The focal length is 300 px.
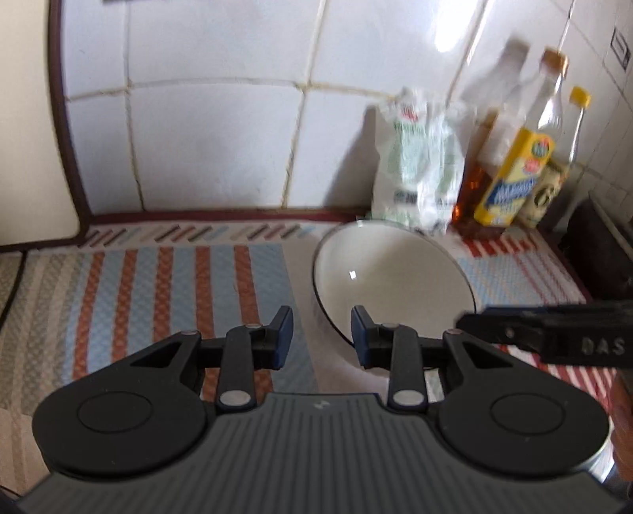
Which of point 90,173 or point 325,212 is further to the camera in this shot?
point 325,212

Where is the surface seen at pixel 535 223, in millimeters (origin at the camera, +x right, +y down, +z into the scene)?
(326, -32, 356)

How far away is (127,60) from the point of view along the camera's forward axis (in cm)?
15.8

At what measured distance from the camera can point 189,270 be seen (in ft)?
0.74

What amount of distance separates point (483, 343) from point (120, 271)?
254 mm

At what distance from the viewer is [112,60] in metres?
0.15

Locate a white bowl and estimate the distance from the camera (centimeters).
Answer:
[392, 277], 21.3 centimeters

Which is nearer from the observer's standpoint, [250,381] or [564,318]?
[250,381]

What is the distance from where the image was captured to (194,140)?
23.2cm

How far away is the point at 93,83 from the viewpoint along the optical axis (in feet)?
0.52

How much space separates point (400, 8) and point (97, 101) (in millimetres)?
264

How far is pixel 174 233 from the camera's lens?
0.814 feet

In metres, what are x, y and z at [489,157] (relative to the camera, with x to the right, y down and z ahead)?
(0.199, -0.101, 0.294)

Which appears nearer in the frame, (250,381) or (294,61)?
(250,381)

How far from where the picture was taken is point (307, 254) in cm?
26.9

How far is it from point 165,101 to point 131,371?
0.22 meters

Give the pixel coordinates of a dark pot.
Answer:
(605, 245)

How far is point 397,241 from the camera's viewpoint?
0.728ft

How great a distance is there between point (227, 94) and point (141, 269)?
0.529 ft
